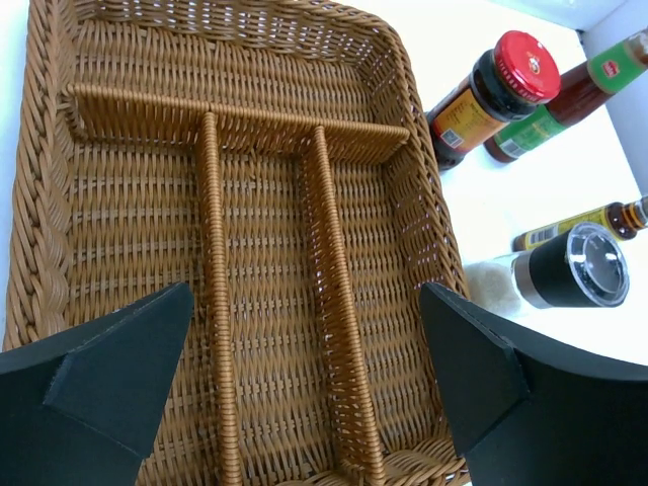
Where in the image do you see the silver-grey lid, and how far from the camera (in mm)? (572, 267), 267 mm
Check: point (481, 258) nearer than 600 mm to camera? yes
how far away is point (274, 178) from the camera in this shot 334 mm
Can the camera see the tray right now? yes
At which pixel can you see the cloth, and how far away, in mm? cloth not visible
